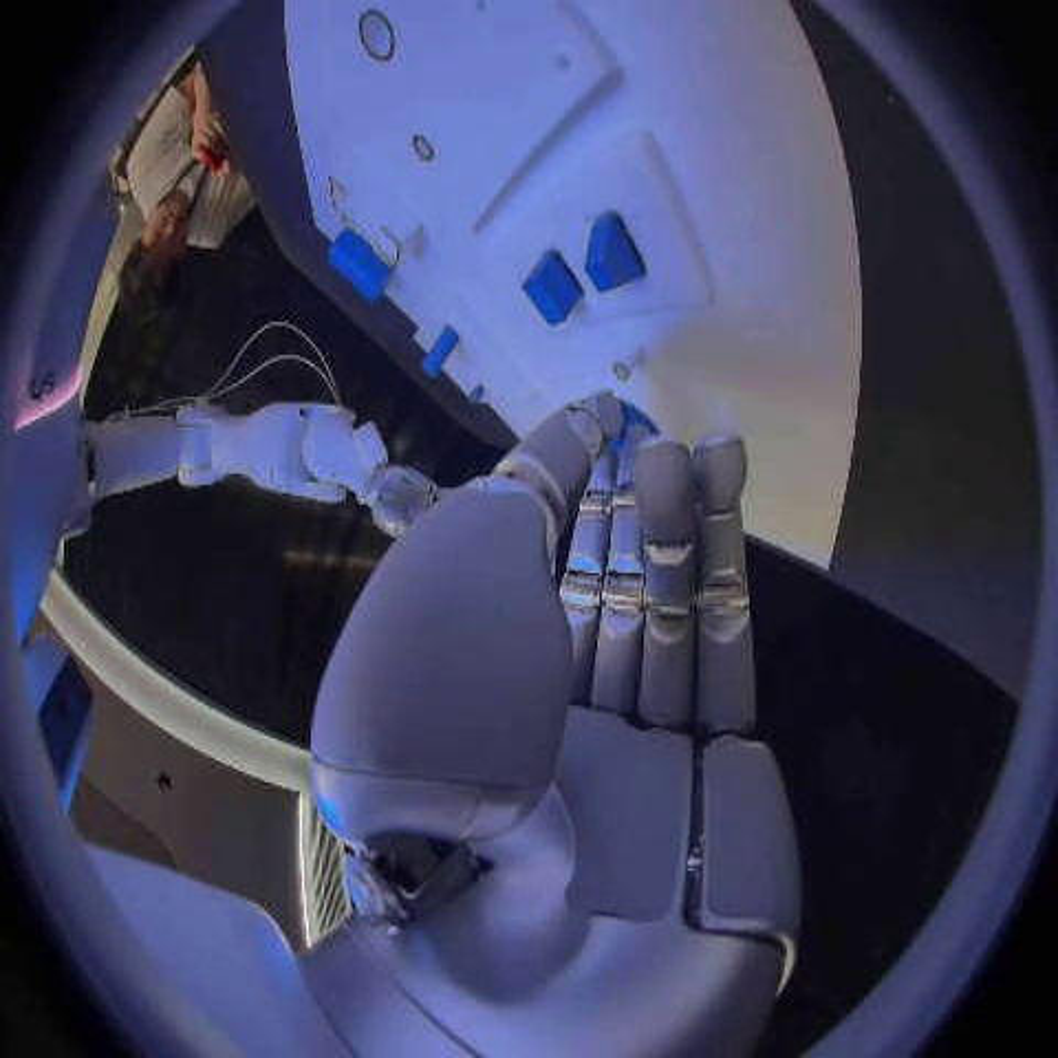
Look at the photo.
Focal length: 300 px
the small blue block at (552, 287) physical width ... 2 cm
